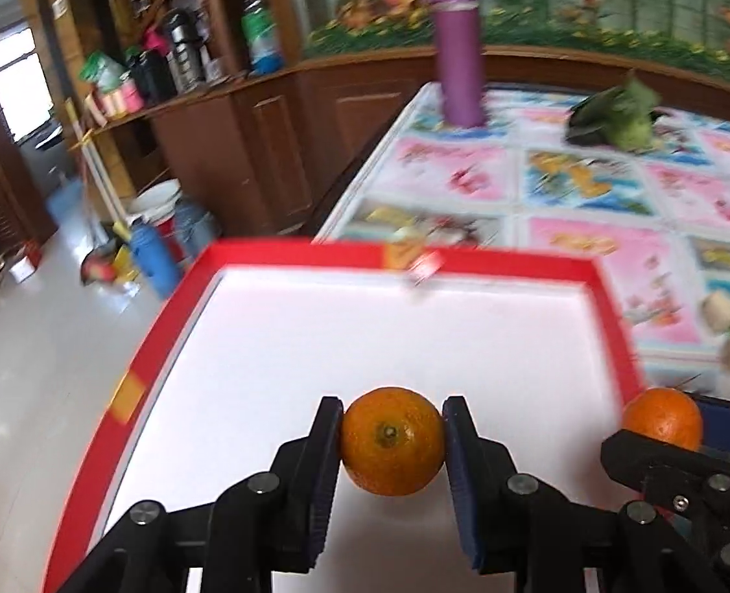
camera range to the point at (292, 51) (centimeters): 122.4
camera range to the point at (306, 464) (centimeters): 8.7
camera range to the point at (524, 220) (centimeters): 30.7
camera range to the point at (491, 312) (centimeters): 23.1
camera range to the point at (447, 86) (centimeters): 45.4
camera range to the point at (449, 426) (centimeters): 10.2
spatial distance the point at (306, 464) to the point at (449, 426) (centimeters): 4.0
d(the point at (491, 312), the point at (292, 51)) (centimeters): 137.8
